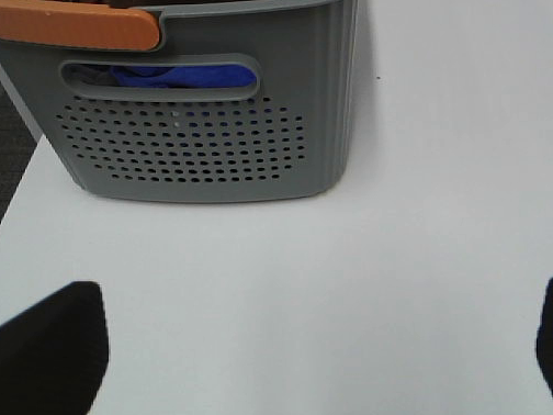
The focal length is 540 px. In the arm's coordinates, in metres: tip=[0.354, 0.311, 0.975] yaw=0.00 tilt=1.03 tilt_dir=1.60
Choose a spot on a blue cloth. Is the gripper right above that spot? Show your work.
Blue cloth: at (224, 76)
Where the gripper would land: below the image
Gap right in the image ≈ -0.065 m
Gap up in the image ≈ 0.211 m
Image right, in the arm's axes = (cos(yaw), sin(yaw)) = (cos(0.00), sin(0.00)) = (1.000, 0.000)
Image up, in the arm's axes = (-sin(yaw), cos(yaw)) = (0.000, 1.000)
Move = gap right × image right + gap up × image up = -0.065 × (1.000, 0.000) + 0.211 × (0.000, 1.000) = (-0.065, 0.211) m
New position = tip + move = (0.354, 0.311) + (-0.065, 0.211) = (0.289, 0.522) m
Distance to move = √((-0.065)² + 0.211²) = 0.221 m
Lined up (within 0.02 m)? 0.221 ≥ 0.02, so no
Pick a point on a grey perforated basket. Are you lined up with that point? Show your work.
Grey perforated basket: at (268, 139)
Where the gripper would land: below the image
Gap right in the image ≈ -0.042 m
Gap up in the image ≈ 0.210 m
Image right, in the arm's axes = (cos(yaw), sin(yaw)) = (cos(0.00), sin(0.00)) = (1.000, 0.000)
Image up, in the arm's axes = (-sin(yaw), cos(yaw)) = (0.000, 1.000)
Move = gap right × image right + gap up × image up = -0.042 × (1.000, 0.000) + 0.210 × (0.000, 1.000) = (-0.042, 0.210) m
New position = tip + move = (0.354, 0.311) + (-0.042, 0.210) = (0.312, 0.521) m
Distance to move = √((-0.042)² + 0.210²) = 0.214 m
Lined up (within 0.02 m)? 0.214 ≥ 0.02, so no
